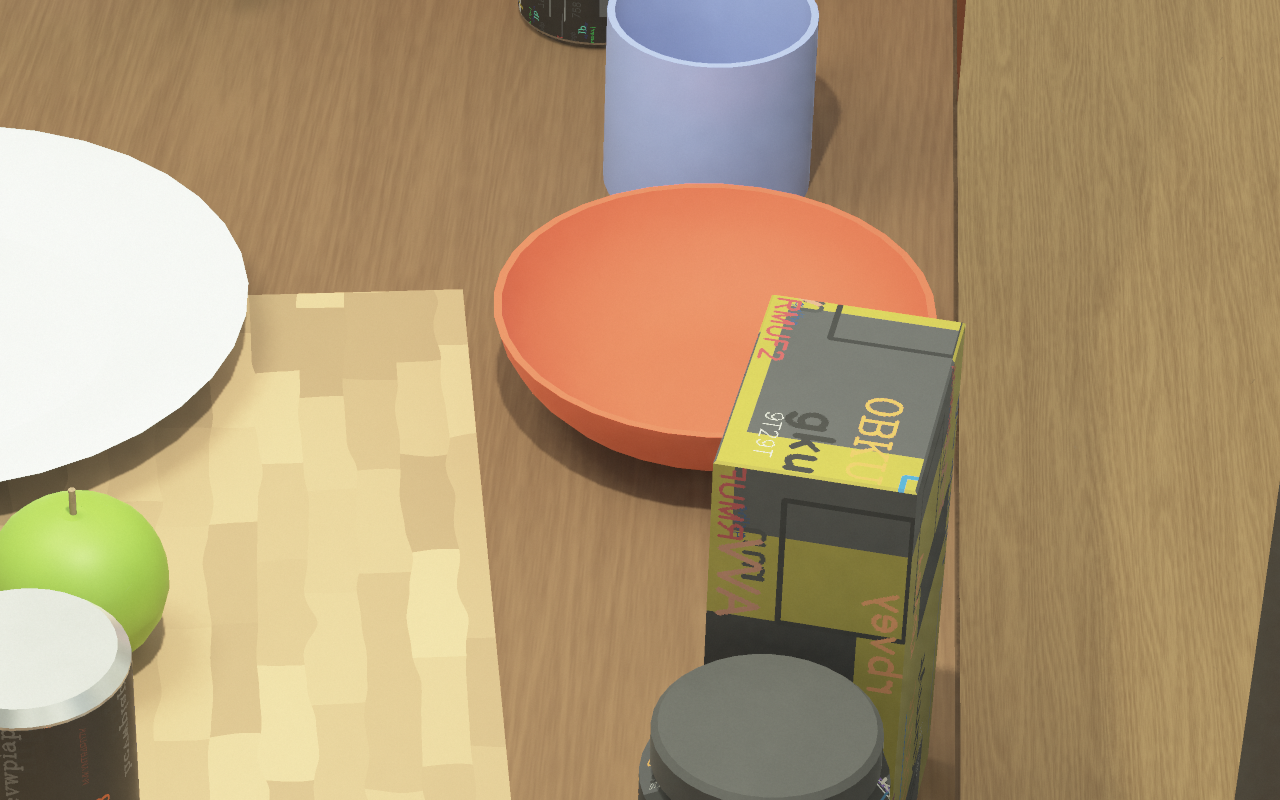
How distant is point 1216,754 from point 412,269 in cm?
91.3

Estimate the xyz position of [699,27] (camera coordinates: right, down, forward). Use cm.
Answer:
(2.4, -15.2, 177.2)

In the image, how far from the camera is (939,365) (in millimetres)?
1354

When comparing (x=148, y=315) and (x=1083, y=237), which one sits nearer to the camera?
(x=148, y=315)

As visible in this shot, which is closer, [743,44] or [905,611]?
[905,611]

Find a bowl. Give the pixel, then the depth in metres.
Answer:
[679,305], 1.679 metres

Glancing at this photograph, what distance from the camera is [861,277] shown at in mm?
1665

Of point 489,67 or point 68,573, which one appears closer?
point 68,573

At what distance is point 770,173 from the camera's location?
172.7cm

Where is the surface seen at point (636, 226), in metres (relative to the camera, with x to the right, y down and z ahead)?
(-0.001, -0.067, 1.681)

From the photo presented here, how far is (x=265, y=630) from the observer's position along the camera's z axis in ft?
5.01

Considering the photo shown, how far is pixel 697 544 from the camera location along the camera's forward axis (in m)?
1.57

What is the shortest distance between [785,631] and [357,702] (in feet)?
0.69

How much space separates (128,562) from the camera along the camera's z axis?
1.48m

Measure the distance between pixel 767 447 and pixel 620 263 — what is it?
0.37 metres

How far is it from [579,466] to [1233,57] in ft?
5.17

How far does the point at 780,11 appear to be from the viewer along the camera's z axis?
5.753ft

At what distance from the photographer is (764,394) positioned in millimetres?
1339
